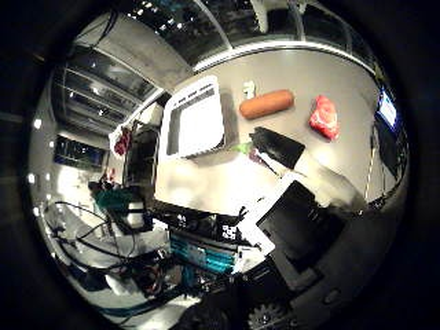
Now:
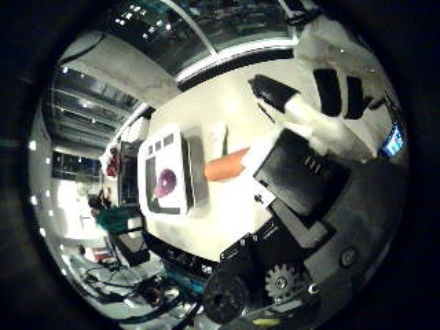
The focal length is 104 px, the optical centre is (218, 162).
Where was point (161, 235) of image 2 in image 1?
[173, 196]
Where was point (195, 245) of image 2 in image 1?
[218, 198]
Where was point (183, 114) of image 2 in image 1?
hidden
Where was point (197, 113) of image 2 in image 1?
[226, 79]
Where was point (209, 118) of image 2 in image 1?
[238, 82]
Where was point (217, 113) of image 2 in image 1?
[245, 78]
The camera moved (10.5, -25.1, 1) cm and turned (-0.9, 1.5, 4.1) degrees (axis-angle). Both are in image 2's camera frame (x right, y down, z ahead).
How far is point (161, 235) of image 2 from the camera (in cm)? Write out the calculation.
In image 1: (173, 196)
Lens distortion: too large to triangulate
Depth ~ 50.7 cm
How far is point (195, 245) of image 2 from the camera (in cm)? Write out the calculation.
In image 1: (218, 198)
Lens distortion: too large to triangulate
Depth ~ 39.9 cm
